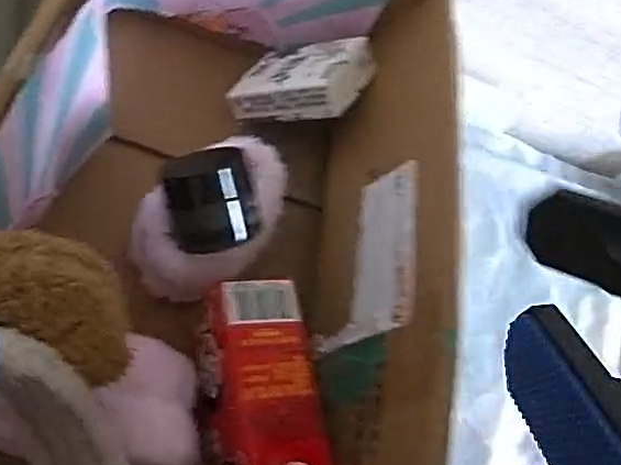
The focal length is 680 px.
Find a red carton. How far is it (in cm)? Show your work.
Position in the image: (267, 403)
Edges: (212, 401), (316, 379)
Size in pixels = √((316 - 212)² + (401 - 379)²) = 106 px
Real size ≈ 4.2 cm
Depth = focal length · real size / size in pixels = 680 · 4.2 / 106 = 26.9 cm
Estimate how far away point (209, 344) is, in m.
0.27
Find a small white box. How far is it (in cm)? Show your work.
Position in the image: (302, 76)
Edges: (226, 99), (375, 72)
Size in pixels = √((375 - 226)² + (99 - 72)²) = 151 px
Real size ≈ 8.0 cm
Depth = focal length · real size / size in pixels = 680 · 8.0 / 151 = 36.0 cm
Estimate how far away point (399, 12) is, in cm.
34.4
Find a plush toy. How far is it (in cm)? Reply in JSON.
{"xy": [58, 303], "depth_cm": 20.9}
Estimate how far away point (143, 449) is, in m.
0.23
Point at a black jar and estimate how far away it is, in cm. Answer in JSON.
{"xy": [209, 205], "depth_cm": 27.1}
